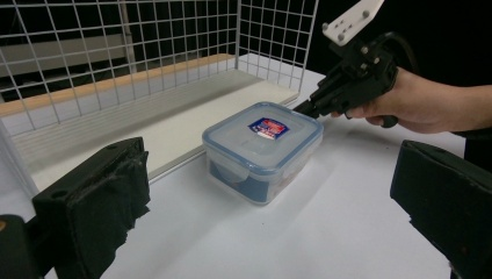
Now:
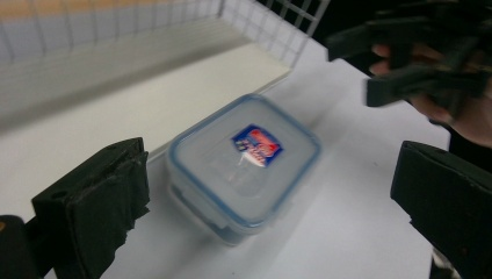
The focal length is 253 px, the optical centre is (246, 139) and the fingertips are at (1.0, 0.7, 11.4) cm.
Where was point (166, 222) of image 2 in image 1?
[206, 194]
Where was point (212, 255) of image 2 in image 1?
[244, 213]
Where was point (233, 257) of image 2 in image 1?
[262, 213]
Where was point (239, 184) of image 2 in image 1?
[256, 149]
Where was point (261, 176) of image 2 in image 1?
[273, 144]
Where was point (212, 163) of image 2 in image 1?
[235, 139]
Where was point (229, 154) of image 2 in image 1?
[247, 134]
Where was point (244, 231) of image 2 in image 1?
[262, 176]
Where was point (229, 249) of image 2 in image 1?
[258, 208]
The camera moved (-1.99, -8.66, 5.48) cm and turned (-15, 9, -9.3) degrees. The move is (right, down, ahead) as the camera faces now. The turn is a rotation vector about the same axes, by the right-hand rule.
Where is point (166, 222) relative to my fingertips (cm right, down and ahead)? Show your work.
In image 1: (206, 194)
Lens distortion: small
With the camera's turn undone = (206, 194) rotated by (15, -9, 9.3) degrees = (162, 117)
Parallax in y = 117 - 222 = -105 px
Pixels from centre = 117 - 139 = -22 px
Depth = (focal length · move down - pixels from centre · move ahead) / parallax = (253 · (-8.66) - (-22) · 5.48) / (-105) = (-2190.98 - (-120.56)) / (-105) = -2070.42 / (-105) = 19.7 cm
Right of the camera = (x - centre x) · depth / focal length = (166 - 246) · 19.7 / 253 = -6.2 cm
Down from the camera = (y - centre y) · depth / focal length = (222 - 139) · 19.7 / 253 = 6.5 cm
Offset = (right, down, depth) - fingertips = (-6.2, 6.5, 19.7) - (1.0, 0.7, 11.4) = (-7.2, 5.8, 8.3) cm
Between the fingers? no
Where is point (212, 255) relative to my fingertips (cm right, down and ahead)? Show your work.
In image 1: (244, 213)
Lens distortion: small
With the camera's turn undone = (244, 213) rotated by (15, -9, 9.3) degrees = (198, 141)
Parallax in y = 141 - 255 = -114 px
Pixels from centre = 141 - 139 = 2 px
Depth = (focal length · move down - pixels from centre · move ahead) / parallax = (253 · (-8.66) - 2 · 5.48) / (-114) = (-2190.98 - 10.96) / (-114) = -2201.94 / (-114) = 19.3 cm
Right of the camera = (x - centre x) · depth / focal length = (212 - 246) · 19.3 / 253 = -2.6 cm
Down from the camera = (y - centre y) · depth / focal length = (255 - 139) · 19.3 / 253 = 8.8 cm
Offset = (right, down, depth) - fingertips = (-2.6, 8.8, 19.3) - (1.0, 0.7, 11.4) = (-3.6, 8.1, 7.9) cm
Between the fingers? no
